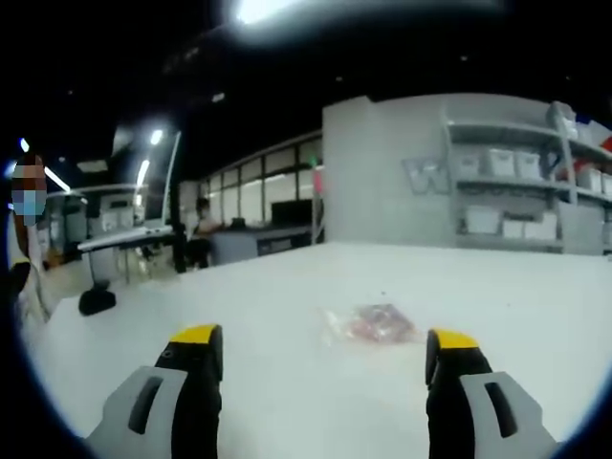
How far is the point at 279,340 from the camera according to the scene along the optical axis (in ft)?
0.71

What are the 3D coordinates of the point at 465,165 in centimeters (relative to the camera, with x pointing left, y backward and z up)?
(-146.6, -155.3, 71.4)

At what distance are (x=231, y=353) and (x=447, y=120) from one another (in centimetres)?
221.4

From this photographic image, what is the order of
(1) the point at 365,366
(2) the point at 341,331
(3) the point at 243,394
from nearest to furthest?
(3) the point at 243,394, (1) the point at 365,366, (2) the point at 341,331

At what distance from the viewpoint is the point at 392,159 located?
233.1 centimetres

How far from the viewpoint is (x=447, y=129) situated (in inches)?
57.15

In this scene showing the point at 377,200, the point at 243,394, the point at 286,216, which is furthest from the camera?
the point at 286,216

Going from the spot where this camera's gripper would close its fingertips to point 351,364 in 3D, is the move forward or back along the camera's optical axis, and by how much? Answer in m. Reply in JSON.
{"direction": "forward", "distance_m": 0.042}

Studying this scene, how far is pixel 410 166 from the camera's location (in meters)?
2.25

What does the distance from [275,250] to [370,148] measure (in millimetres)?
1764

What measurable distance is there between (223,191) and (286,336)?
535.1cm

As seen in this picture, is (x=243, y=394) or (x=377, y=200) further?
(x=377, y=200)

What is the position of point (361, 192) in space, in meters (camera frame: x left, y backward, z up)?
(-0.554, -2.551, 0.575)

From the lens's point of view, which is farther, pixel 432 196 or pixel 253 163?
pixel 253 163

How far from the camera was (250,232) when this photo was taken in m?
2.05

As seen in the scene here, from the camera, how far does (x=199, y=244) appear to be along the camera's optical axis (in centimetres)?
235.0

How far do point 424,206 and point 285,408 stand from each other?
99.58 inches

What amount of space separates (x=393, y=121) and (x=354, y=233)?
5.341 feet

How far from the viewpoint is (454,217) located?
1.91m

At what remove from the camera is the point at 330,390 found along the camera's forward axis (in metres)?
0.14

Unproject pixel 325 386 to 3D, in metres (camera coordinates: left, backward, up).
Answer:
(-0.005, -0.140, -0.130)

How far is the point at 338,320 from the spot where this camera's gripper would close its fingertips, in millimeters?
151

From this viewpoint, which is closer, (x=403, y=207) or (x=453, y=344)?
(x=453, y=344)

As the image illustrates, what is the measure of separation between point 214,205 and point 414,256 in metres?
5.46

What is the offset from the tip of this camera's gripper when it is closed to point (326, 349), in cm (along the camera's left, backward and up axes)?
(0.3, -7.1, -6.9)

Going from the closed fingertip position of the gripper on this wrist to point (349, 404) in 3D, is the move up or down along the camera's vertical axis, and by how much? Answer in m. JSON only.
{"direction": "down", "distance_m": 0.077}

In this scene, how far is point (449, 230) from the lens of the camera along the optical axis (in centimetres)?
202.5
